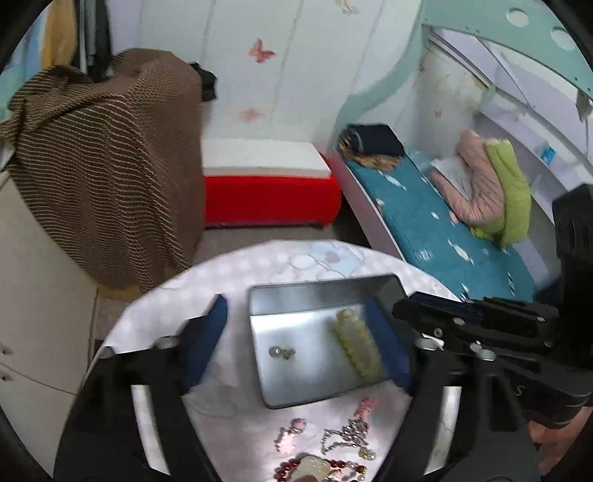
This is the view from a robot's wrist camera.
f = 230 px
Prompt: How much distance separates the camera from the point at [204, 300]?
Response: It's roughly 21.9cm from the lens.

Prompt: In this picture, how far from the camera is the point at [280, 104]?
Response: It's about 104.0cm away.

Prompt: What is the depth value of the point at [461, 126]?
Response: Approximately 128.8cm.

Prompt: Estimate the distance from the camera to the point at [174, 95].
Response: It's about 44.0cm away.

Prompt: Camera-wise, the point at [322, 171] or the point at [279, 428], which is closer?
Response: The point at [279, 428] sits closer.

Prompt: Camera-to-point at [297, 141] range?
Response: Its depth is about 123.3cm.

